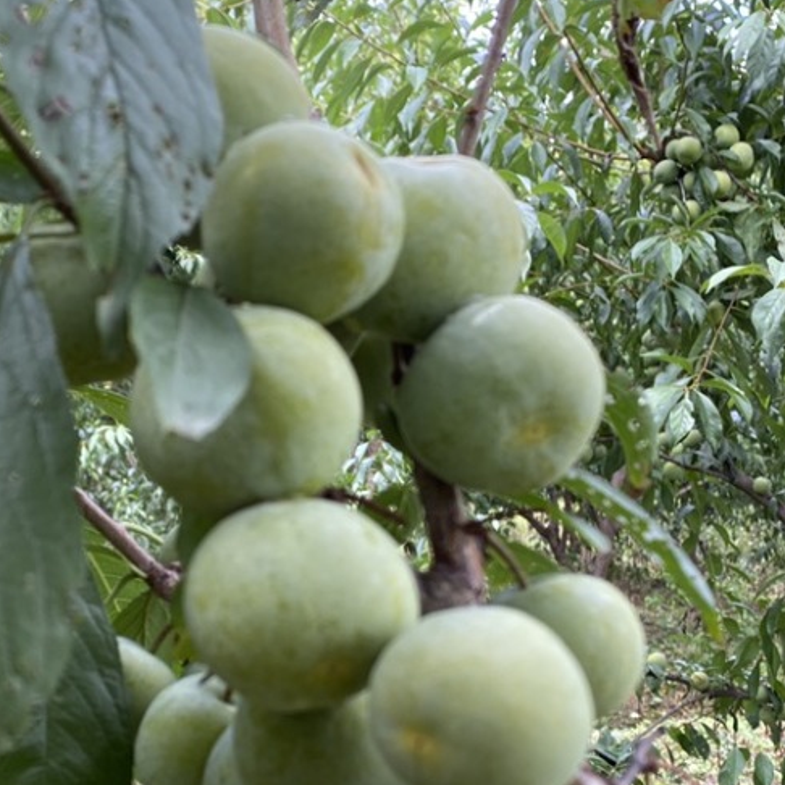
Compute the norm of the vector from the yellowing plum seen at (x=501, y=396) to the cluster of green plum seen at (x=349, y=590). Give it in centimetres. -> 5.4 centimetres
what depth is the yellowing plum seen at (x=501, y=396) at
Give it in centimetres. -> 33.3 centimetres
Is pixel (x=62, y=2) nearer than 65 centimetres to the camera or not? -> yep
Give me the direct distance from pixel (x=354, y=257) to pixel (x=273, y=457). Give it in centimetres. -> 4.2 centimetres
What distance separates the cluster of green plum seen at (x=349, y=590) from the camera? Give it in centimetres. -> 30.5 centimetres
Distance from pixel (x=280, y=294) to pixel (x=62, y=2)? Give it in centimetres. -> 7.0 centimetres
